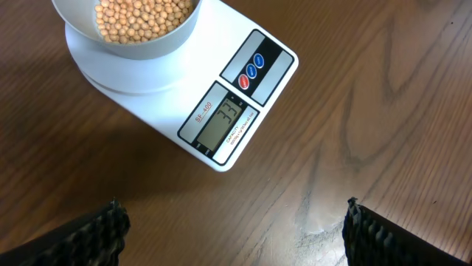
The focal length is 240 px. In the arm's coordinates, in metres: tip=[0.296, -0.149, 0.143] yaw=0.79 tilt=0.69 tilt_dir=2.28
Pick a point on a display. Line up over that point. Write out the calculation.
Display: at (223, 119)
Spot straight below the gripper: (227, 200)
Offset right in the picture: about -0.005 m
Offset up in the picture: about 0.079 m
Picture right, in the arm's axes = (cos(yaw), sin(yaw)) = (cos(0.79), sin(0.79)) = (0.704, 0.710)
Picture up, in the arm's axes = (-sin(yaw), cos(yaw)) = (-0.710, 0.704)
Move = offset right * picture right + offset up * picture up = -0.005 * (0.704, 0.710) + 0.079 * (-0.710, 0.704) = (-0.060, 0.052) m
New position = tip + move = (0.296, -0.149) + (-0.060, 0.052) = (0.236, -0.097) m
Length of the move = sqrt((-0.060)^2 + 0.052^2) = 0.079 m
Lined up to begin with (within 0.02 m)? 0.079 >= 0.02, so no
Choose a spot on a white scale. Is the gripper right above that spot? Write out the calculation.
White scale: at (202, 91)
Spot straight below the gripper: (227, 200)
Offset right in the picture: about -0.027 m
Offset up in the picture: about 0.105 m
Picture right, in the arm's axes = (cos(yaw), sin(yaw)) = (cos(0.79), sin(0.79)) = (0.704, 0.710)
Picture up, in the arm's axes = (-sin(yaw), cos(yaw)) = (-0.710, 0.704)
Move = offset right * picture right + offset up * picture up = -0.027 * (0.704, 0.710) + 0.105 * (-0.710, 0.704) = (-0.094, 0.055) m
New position = tip + move = (0.296, -0.149) + (-0.094, 0.055) = (0.202, -0.094) m
Length of the move = sqrt((-0.094)^2 + 0.055^2) = 0.109 m
Lined up (within 0.02 m)? 0.109 >= 0.02, so no
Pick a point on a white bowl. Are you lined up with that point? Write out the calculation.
White bowl: at (76, 10)
Spot straight below the gripper: (227, 200)
Offset right in the picture: about -0.131 m
Offset up in the picture: about 0.155 m
Picture right, in the arm's axes = (cos(yaw), sin(yaw)) = (cos(0.79), sin(0.79)) = (0.704, 0.710)
Picture up, in the arm's axes = (-sin(yaw), cos(yaw)) = (-0.710, 0.704)
Move = offset right * picture right + offset up * picture up = -0.131 * (0.704, 0.710) + 0.155 * (-0.710, 0.704) = (-0.202, 0.016) m
New position = tip + move = (0.296, -0.149) + (-0.202, 0.016) = (0.094, -0.133) m
Length of the move = sqrt((-0.202)^2 + 0.016^2) = 0.203 m
Lined up (within 0.02 m)? 0.203 >= 0.02, so no
